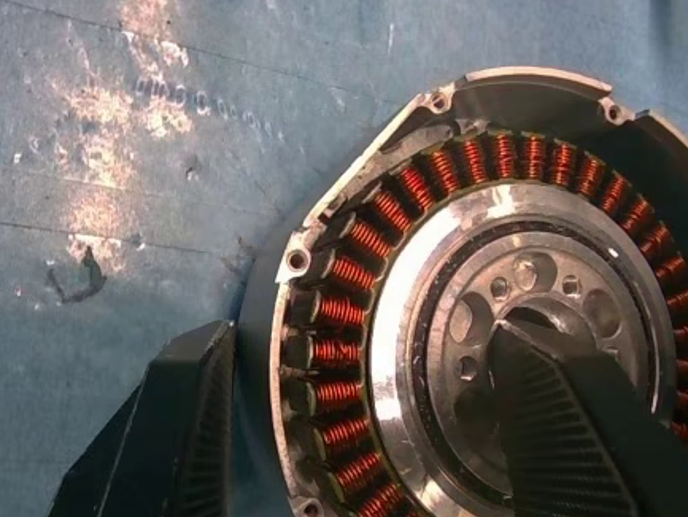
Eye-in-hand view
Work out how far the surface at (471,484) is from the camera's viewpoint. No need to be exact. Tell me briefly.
Around 11 cm.
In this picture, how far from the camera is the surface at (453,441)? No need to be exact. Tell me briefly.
The camera is 11 cm from the surface at (453,441).
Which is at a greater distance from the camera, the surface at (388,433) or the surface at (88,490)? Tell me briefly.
Probably the surface at (388,433).
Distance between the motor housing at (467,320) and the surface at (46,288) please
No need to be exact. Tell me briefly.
Roughly 7 cm.
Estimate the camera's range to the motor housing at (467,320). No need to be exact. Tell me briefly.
Approximately 11 cm.
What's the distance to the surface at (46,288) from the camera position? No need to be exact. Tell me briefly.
It's roughly 10 cm from the lens.
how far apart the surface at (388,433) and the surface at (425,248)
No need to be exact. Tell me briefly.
3 cm
